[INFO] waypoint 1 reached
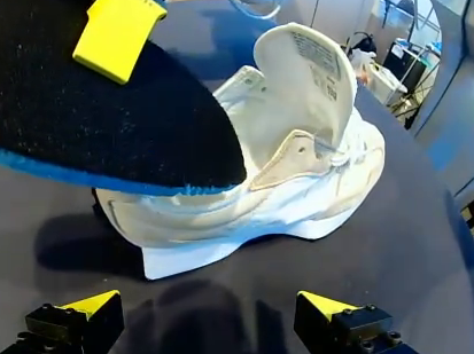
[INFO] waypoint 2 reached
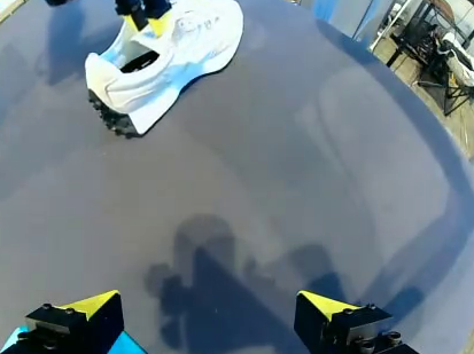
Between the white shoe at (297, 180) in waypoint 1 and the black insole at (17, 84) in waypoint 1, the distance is 0.14 m.
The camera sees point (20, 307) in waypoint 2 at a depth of 0.21 m.
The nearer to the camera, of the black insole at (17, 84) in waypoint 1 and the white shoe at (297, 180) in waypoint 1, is the black insole.
